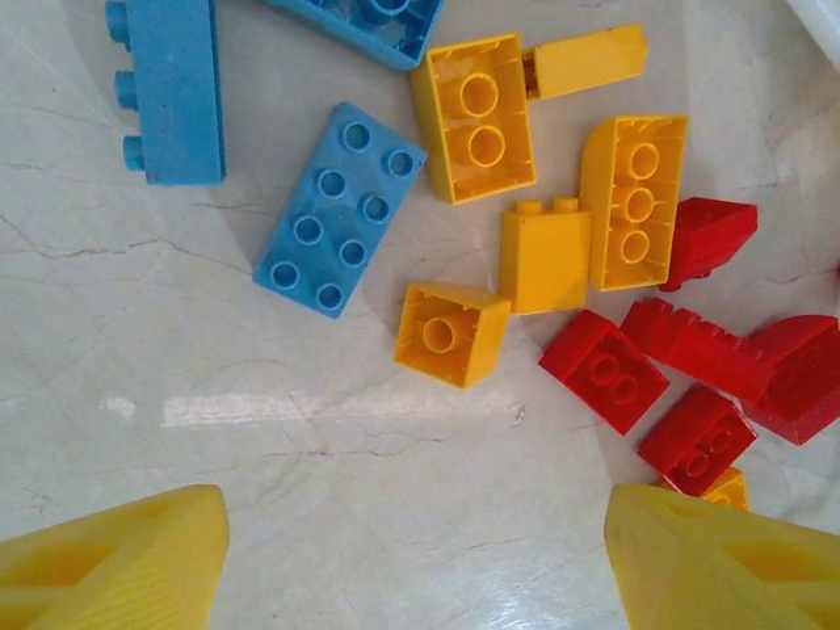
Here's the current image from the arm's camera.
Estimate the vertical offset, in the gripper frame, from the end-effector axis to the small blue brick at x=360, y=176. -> up by 1.6 in
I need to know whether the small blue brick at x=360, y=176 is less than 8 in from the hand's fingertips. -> yes
